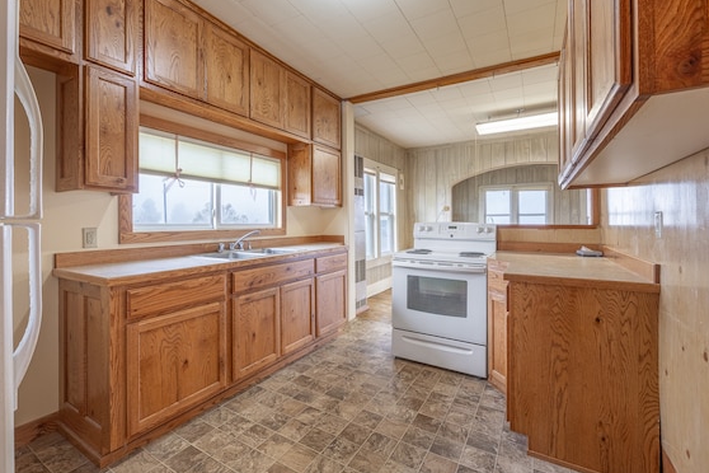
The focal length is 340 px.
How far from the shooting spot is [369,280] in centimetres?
525

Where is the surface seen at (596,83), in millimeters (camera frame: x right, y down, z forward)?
(633, -403, 892)

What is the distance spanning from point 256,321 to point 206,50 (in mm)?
1954

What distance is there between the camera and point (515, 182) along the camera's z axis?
290 inches

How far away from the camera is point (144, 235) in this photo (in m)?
2.26

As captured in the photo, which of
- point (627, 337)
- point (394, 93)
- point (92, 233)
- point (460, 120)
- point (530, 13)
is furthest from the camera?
point (460, 120)

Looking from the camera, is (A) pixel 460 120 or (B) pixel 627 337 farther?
(A) pixel 460 120

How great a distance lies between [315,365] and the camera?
281cm

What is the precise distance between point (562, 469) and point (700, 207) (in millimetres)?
1316

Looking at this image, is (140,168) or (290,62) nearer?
(140,168)

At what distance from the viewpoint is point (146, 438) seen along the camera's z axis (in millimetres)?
1798

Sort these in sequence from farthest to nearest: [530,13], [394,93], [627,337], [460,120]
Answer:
[460,120], [394,93], [530,13], [627,337]

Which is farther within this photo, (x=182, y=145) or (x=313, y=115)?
(x=313, y=115)

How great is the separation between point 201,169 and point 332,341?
6.56 ft

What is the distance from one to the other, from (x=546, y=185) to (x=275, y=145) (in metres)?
6.02

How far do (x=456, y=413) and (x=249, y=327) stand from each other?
1476mm

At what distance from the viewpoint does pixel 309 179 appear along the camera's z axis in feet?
11.2

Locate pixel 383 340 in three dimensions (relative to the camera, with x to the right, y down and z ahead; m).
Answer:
(0.28, 1.02, 3.38)

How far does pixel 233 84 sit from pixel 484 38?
2.01 m

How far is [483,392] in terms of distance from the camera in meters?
2.40

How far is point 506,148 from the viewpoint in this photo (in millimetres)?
5772

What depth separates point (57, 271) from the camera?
1.80 meters

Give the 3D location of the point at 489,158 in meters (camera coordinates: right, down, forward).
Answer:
(2.36, -1.37, 5.93)
